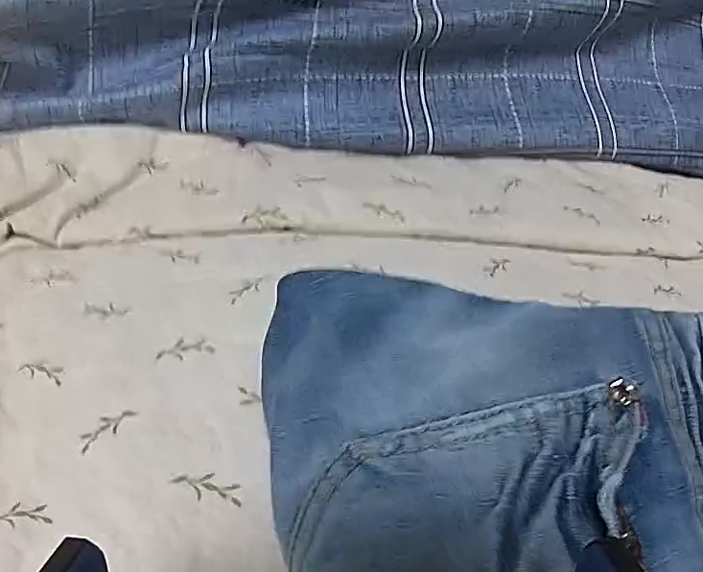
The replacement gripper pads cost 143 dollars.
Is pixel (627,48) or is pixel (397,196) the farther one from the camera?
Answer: pixel (627,48)
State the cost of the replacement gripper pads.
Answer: 143 dollars
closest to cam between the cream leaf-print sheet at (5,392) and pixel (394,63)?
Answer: cream leaf-print sheet at (5,392)
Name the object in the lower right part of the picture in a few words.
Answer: a blue denim garment
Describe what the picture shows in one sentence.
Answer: A blue denim garment with visible stitching lies on a cream cloth printed with small leafy sprigs, with blue fabric with white lines along the top and dark gripper tips at the bottom edge.
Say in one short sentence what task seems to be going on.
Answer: The gripper seems to be handling or folding a piece of clothing.
